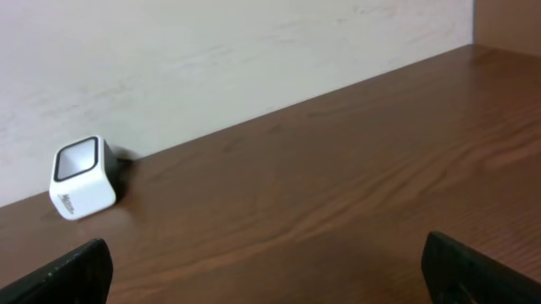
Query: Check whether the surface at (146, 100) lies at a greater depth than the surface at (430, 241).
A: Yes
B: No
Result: A
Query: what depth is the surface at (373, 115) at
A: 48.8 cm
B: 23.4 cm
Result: A
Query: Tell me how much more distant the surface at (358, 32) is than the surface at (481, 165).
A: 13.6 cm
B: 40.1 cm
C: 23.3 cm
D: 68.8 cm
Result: C
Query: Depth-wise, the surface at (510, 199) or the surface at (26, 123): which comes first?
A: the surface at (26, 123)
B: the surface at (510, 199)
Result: B
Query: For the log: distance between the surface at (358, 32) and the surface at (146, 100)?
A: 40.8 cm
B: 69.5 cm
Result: A
